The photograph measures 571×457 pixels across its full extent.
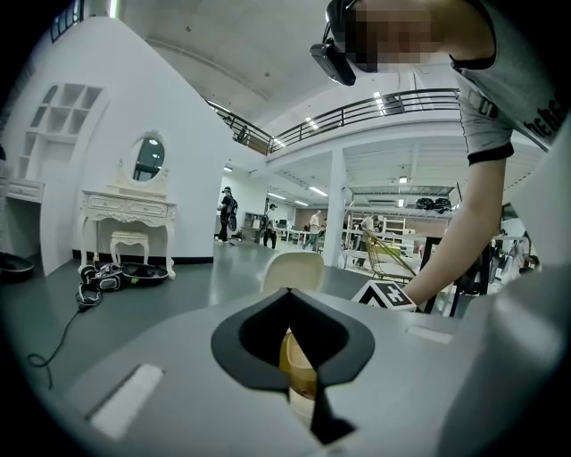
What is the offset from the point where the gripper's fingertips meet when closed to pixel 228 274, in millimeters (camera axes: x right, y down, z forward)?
(-723, 559, 1396)

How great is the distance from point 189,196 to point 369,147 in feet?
9.988

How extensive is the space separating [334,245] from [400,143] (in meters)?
2.178

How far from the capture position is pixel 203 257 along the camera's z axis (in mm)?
1645

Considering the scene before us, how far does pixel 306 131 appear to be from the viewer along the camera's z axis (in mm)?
3338

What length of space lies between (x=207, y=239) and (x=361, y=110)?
155.71 inches

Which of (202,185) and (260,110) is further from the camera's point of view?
(260,110)

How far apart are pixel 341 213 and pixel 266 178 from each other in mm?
3817

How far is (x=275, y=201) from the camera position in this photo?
614.1cm

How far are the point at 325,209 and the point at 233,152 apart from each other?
4.350 m

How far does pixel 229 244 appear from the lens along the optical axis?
333.4 centimetres

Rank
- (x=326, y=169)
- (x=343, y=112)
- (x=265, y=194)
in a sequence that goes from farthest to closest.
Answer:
(x=265, y=194)
(x=326, y=169)
(x=343, y=112)

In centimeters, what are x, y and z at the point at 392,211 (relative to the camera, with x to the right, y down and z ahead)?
(167.8, -21.1, 184.8)

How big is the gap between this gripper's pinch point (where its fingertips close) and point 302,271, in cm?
26.5

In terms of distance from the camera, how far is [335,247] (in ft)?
7.640

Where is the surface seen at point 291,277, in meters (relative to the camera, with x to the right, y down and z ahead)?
(0.010, 0.142, 0.346)

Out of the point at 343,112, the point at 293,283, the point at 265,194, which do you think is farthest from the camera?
the point at 265,194

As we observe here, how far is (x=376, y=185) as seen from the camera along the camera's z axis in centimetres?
195.8

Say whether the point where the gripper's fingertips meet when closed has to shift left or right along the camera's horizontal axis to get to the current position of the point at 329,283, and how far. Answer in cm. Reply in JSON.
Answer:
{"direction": "right", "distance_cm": 53.8}

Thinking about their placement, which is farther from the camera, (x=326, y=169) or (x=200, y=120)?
(x=326, y=169)

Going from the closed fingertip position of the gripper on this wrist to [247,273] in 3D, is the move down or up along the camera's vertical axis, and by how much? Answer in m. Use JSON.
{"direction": "down", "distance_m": 0.585}

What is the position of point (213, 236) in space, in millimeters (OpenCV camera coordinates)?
(-1037, 167, 1745)

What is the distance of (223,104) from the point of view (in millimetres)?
4353

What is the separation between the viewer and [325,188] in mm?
5418

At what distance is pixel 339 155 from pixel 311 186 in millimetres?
3035

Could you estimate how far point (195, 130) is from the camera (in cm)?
135.1

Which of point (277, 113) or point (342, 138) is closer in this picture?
point (342, 138)
